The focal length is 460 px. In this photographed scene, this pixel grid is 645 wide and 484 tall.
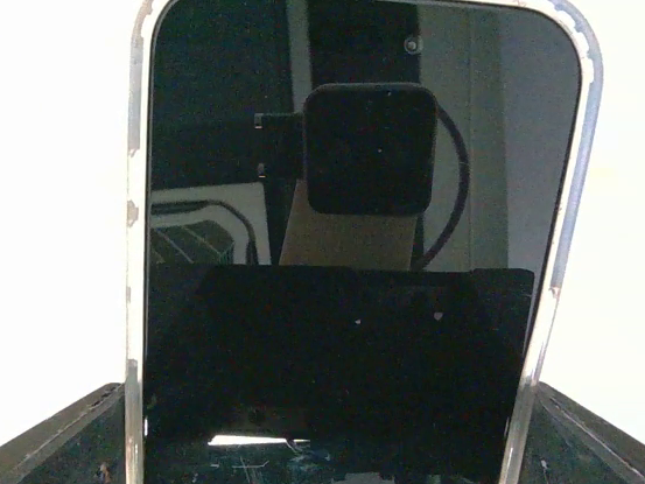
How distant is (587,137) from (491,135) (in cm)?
1.9

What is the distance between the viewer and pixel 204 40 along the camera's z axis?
0.284 feet

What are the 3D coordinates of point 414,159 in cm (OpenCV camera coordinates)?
(1.8, -1.6, 8.9)

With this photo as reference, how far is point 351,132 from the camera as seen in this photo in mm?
88

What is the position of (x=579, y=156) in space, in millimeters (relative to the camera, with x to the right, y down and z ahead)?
(51, -17, 91)

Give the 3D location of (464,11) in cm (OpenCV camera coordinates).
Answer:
(2.7, -4.4, 8.7)

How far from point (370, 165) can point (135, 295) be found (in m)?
0.054

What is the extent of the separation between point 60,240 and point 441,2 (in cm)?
8.9

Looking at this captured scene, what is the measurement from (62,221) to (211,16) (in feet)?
0.166

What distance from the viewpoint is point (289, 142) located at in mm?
88

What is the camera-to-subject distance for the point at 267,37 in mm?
87

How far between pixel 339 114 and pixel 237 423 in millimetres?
67

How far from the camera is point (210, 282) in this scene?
0.092 meters

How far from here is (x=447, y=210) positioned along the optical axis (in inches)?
3.55

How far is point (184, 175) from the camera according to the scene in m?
0.089

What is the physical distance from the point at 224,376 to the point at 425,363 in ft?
0.137

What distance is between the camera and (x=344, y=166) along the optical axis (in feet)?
0.292

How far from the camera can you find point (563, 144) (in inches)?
3.57
